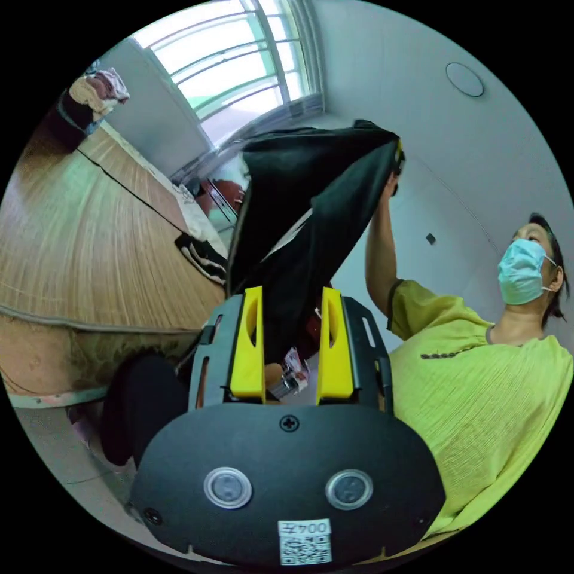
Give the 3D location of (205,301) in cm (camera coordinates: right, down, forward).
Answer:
(-34.4, 3.5, 64.1)

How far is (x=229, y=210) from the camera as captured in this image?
5.379ft

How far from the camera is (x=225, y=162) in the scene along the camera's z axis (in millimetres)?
2129

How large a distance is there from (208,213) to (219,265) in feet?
3.595

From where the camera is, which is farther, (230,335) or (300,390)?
(300,390)

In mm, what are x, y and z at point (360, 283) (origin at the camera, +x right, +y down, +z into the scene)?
(661, -82, 1486)

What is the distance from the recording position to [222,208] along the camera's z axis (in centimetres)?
165.2

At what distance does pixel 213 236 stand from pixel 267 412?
5.101 ft

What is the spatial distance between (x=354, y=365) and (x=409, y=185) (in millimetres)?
2197

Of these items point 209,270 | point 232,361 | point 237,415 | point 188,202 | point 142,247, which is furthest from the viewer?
point 188,202

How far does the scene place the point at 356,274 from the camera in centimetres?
150.7

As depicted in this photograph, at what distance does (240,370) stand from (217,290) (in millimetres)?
837

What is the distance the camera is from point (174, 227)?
0.811m

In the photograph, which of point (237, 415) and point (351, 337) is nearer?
point (237, 415)

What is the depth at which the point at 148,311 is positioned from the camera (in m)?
0.327

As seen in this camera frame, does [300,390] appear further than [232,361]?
Yes

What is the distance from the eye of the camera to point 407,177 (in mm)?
1355

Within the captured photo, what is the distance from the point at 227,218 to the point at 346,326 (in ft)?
5.994

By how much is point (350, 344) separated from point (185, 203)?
1.894 metres

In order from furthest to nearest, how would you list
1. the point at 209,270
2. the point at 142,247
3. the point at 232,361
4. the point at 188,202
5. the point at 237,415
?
the point at 188,202
the point at 209,270
the point at 142,247
the point at 232,361
the point at 237,415

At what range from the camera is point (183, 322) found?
1.418 ft

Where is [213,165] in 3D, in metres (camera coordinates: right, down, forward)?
(-1.224, -2.024, 2.066)

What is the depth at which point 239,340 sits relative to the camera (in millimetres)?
79
